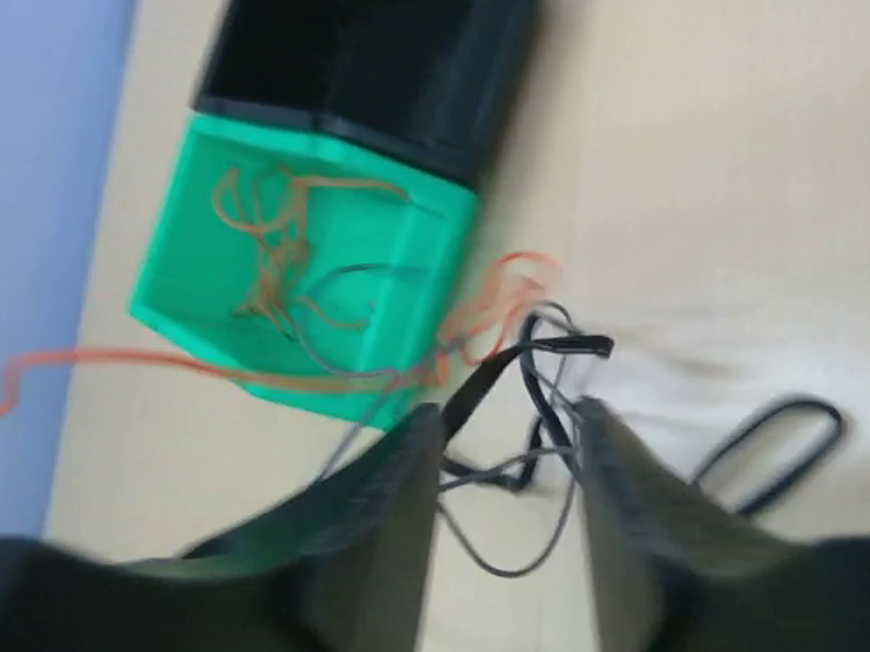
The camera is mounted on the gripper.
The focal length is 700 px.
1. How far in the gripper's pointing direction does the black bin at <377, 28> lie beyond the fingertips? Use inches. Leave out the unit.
13.2
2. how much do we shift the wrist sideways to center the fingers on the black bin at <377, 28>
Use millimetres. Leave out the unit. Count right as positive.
-90
